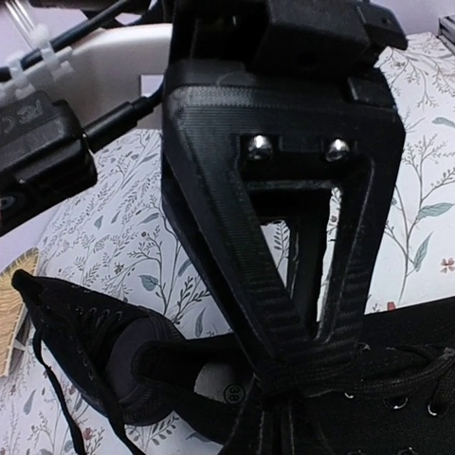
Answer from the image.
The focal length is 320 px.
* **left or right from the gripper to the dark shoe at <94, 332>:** left
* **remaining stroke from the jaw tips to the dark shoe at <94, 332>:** 8 centimeters
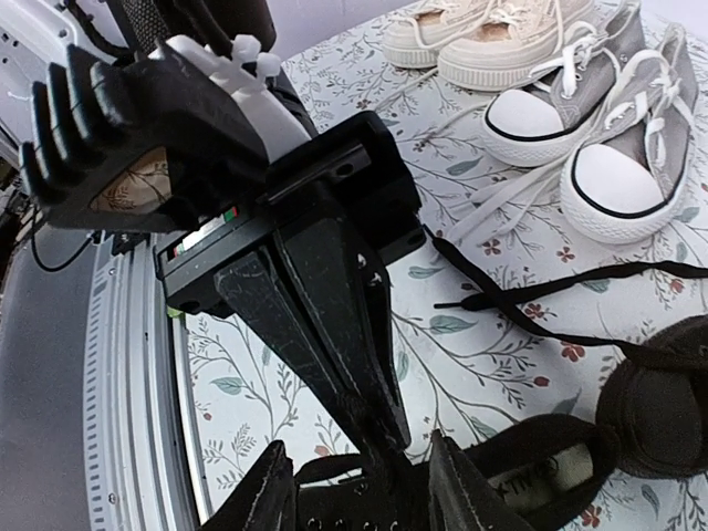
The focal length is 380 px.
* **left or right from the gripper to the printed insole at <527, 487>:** right
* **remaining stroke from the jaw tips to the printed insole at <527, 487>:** 3 centimeters
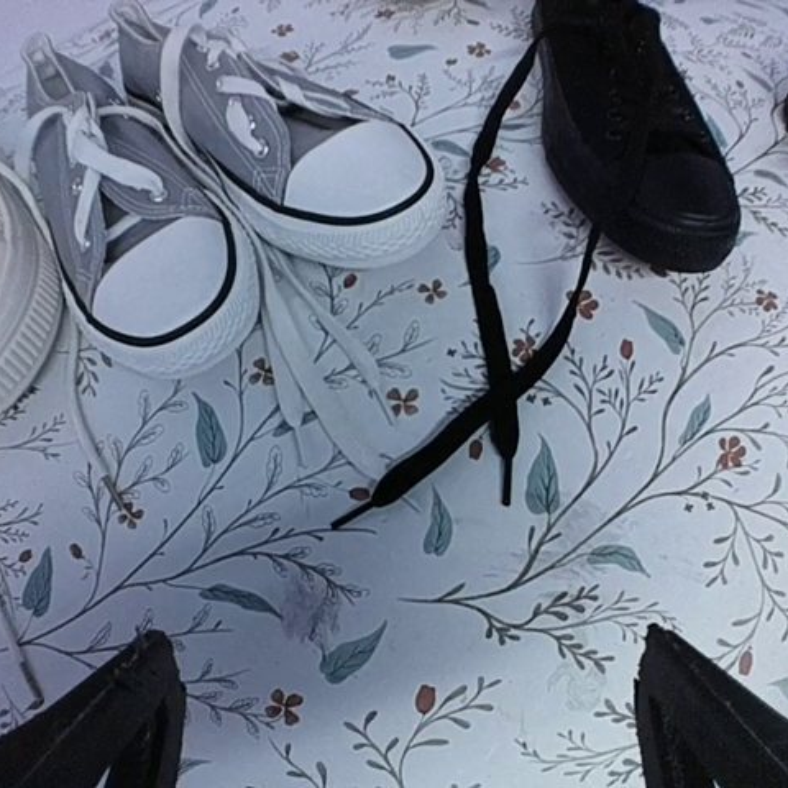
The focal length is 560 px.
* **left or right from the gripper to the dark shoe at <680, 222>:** right
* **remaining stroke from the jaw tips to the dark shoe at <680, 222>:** 16 centimeters
